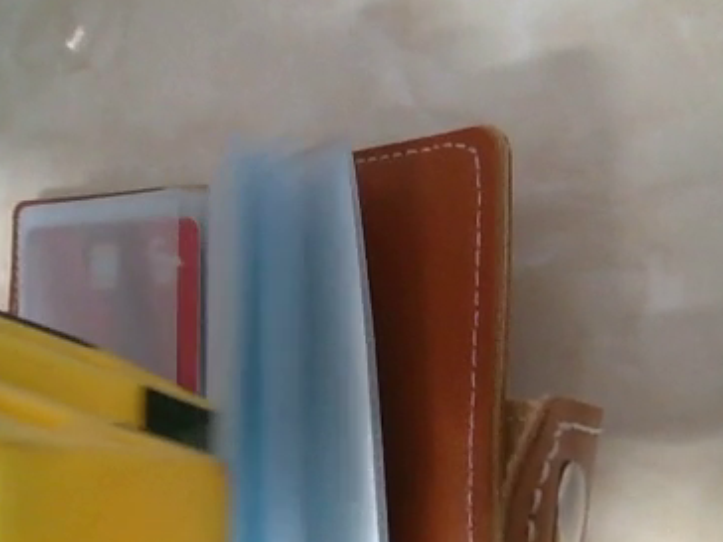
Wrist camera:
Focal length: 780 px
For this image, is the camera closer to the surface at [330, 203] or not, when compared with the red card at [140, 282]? yes
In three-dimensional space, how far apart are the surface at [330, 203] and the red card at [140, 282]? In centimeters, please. Approximately 7.3 cm.
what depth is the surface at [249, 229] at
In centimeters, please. Maybe 13.5 cm.
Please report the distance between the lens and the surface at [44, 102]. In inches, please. I'd say 8.7 in.
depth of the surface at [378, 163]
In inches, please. Estimated at 5.1 in.
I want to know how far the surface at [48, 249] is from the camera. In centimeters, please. Its depth is about 20.3 cm.
